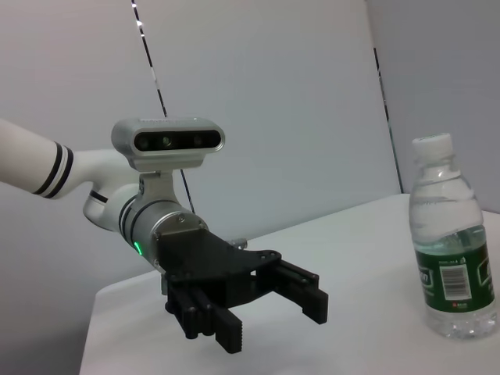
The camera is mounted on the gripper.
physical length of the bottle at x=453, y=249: 17.9 cm
